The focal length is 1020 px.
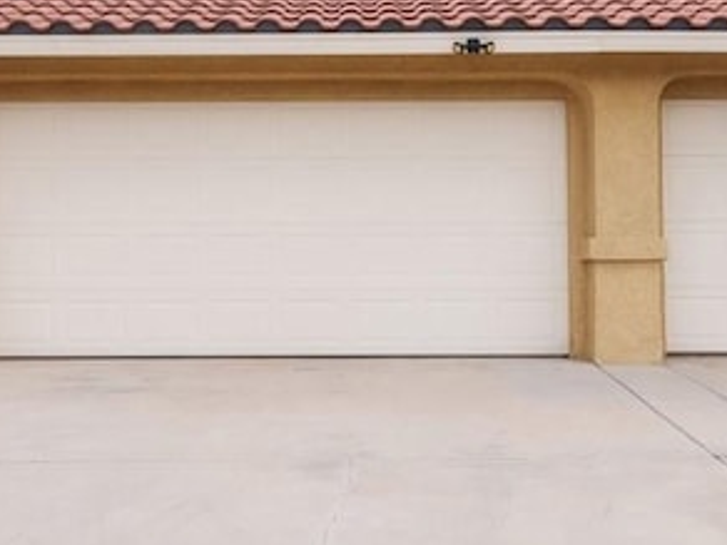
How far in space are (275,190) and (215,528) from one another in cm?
539

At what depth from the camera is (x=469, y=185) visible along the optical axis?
9.42 metres

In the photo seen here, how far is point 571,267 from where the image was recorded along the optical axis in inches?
365

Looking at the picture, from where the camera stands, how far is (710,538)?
4128 millimetres

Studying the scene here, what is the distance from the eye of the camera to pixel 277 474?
5.44 meters

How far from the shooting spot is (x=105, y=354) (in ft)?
32.0

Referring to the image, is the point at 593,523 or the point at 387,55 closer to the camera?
the point at 593,523

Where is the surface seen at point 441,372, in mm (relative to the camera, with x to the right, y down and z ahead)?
(669, 831, 8639)

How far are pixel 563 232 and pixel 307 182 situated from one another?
241cm

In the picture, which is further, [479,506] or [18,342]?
[18,342]

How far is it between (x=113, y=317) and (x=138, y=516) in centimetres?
515

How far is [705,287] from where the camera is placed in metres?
9.18

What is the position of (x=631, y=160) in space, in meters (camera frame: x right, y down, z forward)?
(2.36, -0.99, 8.81)

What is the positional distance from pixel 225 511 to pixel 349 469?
2.88 ft

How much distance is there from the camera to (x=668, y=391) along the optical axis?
294 inches

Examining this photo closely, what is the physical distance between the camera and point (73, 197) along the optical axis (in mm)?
9810

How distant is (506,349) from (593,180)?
176 centimetres

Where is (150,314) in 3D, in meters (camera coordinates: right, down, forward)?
(-1.90, 0.37, 9.71)

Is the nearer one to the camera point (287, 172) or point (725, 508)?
point (725, 508)

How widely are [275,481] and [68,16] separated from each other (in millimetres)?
5401

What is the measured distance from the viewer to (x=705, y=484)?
494cm
